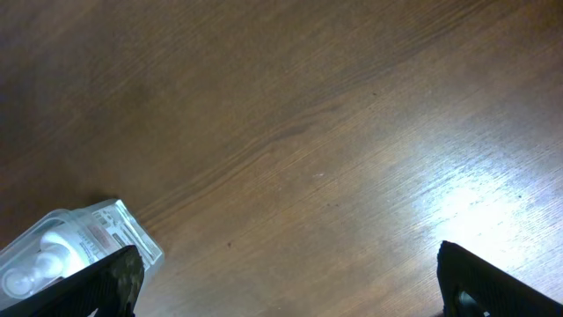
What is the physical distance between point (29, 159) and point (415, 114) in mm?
512

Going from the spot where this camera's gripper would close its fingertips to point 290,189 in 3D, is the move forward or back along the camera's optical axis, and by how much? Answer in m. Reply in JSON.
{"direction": "forward", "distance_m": 0.276}

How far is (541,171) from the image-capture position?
1.152 feet

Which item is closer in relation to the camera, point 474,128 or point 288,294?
point 474,128

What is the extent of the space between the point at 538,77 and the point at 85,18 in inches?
21.99

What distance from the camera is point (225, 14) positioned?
1.135ft

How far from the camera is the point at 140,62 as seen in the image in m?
0.359

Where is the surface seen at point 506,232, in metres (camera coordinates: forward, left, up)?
(0.364, -0.293, -0.096)

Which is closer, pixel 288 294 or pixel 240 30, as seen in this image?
pixel 240 30

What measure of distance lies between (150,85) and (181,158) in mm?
100

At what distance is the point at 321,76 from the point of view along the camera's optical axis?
35.0cm

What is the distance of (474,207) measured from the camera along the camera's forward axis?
14.23 inches

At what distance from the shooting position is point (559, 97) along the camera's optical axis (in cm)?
33.8

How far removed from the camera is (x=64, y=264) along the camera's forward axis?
0.928 ft

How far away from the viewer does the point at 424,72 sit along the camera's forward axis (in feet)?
1.124

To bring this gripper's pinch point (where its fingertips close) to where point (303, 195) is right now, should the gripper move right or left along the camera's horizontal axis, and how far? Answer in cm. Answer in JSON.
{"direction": "right", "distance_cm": 3.1}

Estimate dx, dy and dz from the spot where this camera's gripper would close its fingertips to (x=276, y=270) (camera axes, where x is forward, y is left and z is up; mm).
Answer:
(293, 3, -119)

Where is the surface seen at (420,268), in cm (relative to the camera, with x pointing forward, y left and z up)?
(37.7, -18.8, -14.7)

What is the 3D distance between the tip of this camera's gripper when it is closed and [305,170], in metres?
0.274

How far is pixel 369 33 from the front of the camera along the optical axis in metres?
0.340

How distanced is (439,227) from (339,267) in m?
0.140

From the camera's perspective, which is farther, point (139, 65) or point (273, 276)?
point (273, 276)

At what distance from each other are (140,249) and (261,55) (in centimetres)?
28.3

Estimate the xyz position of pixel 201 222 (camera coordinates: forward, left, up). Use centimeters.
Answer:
(38.3, 10.4, -8.7)

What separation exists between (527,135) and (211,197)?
1.321 feet
